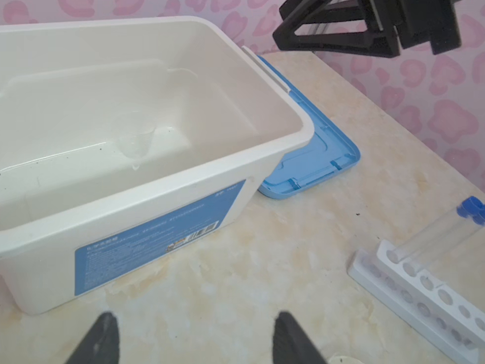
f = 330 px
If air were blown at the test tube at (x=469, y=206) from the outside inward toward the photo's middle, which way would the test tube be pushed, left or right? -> left
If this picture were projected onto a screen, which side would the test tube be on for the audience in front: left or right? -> right
